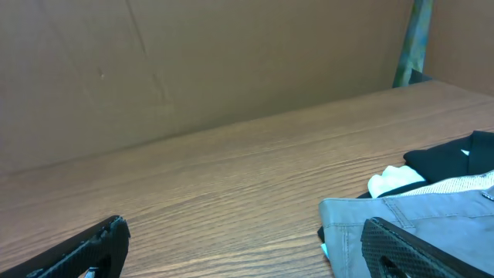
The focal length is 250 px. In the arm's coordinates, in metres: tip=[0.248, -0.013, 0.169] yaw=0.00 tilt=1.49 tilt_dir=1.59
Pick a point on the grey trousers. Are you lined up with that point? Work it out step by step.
Grey trousers: pixel (448, 218)
Spot straight below the gripper: below the image
Gap right in the image ≈ 0.181 m
Gap up in the image ≈ 0.117 m
Image right, in the arm's axes = (cos(yaw), sin(yaw)) = (cos(0.00), sin(0.00)) = (1.000, 0.000)
Image up, in the arm's axes = (-sin(yaw), cos(yaw)) = (0.000, 1.000)
Move = gap right × image right + gap up × image up = 0.181 × (1.000, 0.000) + 0.117 × (0.000, 1.000) = (0.181, 0.117) m
Target = tip + move = (0.248, -0.013) + (0.181, 0.117) = (0.429, 0.104) m
Distance to move = √(0.181² + 0.117²) = 0.216 m
Lined up (within 0.02 m)? 0.216 ≥ 0.02, so no
